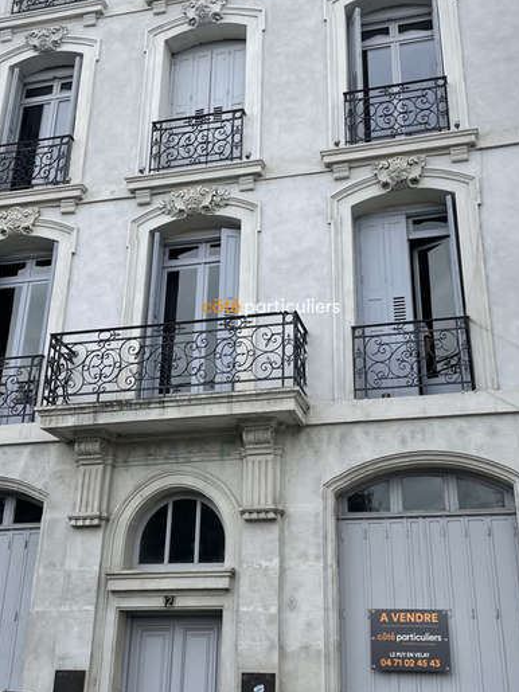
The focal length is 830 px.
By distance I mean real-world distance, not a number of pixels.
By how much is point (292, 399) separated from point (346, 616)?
2.37 metres

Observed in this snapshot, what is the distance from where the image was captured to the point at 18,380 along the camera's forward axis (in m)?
11.1

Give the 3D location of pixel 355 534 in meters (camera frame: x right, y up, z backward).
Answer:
(1.07, -2.09, -9.33)

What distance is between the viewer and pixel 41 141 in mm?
12382

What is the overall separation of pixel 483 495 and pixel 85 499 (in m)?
4.56

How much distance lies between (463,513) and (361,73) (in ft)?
20.6

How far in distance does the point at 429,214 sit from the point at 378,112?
163 cm

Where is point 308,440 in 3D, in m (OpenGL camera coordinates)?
(0.56, -1.07, -9.55)

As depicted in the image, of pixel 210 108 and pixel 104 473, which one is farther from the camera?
pixel 210 108

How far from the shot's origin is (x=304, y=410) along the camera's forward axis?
9483mm

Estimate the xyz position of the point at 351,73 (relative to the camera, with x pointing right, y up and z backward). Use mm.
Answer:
(1297, 3840, -11512)

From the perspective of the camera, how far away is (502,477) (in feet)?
29.2

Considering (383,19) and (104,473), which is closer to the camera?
(104,473)

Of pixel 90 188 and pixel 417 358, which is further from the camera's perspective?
pixel 90 188

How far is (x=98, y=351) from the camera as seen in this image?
10506mm

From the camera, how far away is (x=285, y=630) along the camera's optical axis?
8903 mm

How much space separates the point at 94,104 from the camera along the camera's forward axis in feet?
40.5

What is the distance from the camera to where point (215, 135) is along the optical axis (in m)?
11.7

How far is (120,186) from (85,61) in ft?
8.23

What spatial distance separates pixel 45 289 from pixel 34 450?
2522mm

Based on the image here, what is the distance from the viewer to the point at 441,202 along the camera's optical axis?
34.9 ft
